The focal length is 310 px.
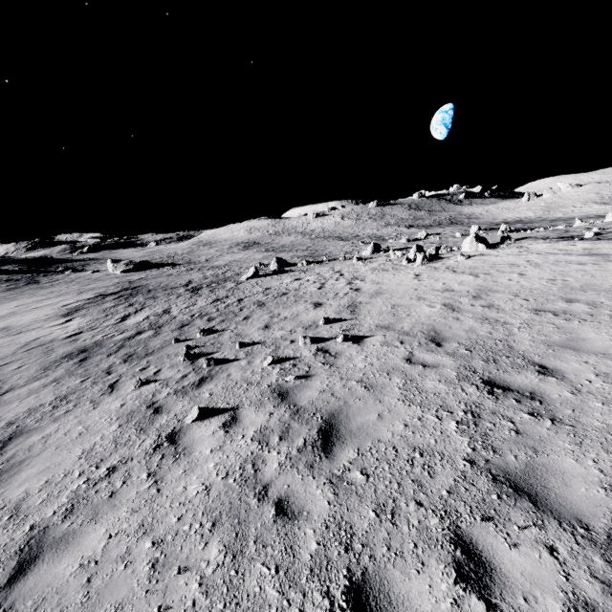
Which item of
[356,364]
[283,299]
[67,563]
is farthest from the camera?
[283,299]

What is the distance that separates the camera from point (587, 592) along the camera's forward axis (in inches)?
98.8

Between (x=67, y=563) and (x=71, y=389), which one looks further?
(x=71, y=389)

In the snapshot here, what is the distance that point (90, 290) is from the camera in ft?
109

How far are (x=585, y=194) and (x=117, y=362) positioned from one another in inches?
3522

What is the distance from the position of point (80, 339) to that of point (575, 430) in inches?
696

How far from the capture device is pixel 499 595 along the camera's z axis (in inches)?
102

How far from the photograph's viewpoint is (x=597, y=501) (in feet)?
10.5

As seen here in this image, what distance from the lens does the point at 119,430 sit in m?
6.08

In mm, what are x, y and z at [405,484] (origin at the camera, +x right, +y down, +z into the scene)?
(1235, 2205, 3783)

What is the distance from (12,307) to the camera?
27.2 m

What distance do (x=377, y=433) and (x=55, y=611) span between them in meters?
4.09

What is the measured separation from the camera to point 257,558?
3.20m

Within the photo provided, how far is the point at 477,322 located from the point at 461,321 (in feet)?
1.30

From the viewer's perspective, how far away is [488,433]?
4.34m

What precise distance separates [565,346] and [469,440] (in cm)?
371

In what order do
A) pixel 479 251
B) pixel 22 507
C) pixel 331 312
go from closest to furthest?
pixel 22 507
pixel 331 312
pixel 479 251

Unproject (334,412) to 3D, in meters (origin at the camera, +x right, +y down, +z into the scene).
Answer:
(0.50, 1.89, 5.43)

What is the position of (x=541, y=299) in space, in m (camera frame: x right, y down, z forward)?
(6.75, -0.18, 8.76)

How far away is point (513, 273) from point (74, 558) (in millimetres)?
14274

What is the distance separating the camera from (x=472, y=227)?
147ft

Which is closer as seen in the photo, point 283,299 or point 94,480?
point 94,480

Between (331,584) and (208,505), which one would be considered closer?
(331,584)
